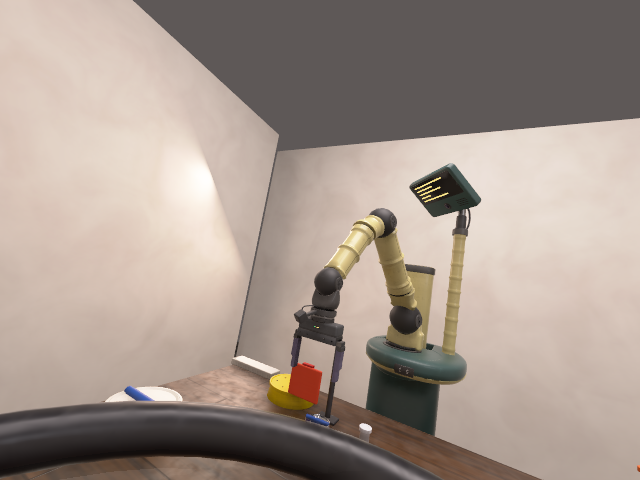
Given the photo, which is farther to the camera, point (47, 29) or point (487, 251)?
point (487, 251)

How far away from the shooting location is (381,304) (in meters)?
2.27

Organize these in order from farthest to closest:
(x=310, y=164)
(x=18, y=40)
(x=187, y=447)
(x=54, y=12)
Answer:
(x=310, y=164)
(x=54, y=12)
(x=18, y=40)
(x=187, y=447)

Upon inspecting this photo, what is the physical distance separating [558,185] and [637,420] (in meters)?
1.45

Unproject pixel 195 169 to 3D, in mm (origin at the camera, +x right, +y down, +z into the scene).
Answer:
(-911, -516, 1968)

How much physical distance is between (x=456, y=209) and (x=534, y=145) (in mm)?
1505

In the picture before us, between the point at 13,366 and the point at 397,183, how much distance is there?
8.689 feet

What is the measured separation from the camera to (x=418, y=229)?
225.2cm

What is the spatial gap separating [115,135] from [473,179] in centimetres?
245.3

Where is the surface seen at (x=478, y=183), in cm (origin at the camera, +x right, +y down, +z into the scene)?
(124.6, -44.4, 211.4)

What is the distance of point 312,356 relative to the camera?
2.46 meters

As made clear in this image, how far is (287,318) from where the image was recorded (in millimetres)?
2652

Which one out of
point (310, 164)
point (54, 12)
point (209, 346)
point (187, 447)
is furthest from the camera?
point (310, 164)

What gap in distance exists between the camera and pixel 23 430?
0.20 m

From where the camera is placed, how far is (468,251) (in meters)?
2.05

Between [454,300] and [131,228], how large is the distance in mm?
1787

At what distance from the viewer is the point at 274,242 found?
2.91 m

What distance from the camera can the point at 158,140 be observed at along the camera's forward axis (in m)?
1.72

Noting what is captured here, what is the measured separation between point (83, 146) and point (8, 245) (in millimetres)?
569

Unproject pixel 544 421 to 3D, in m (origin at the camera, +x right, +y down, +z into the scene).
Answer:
(1.398, 1.131, 1.675)

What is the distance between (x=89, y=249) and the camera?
57.19 inches

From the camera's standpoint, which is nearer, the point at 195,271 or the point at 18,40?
the point at 18,40

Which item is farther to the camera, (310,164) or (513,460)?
(310,164)
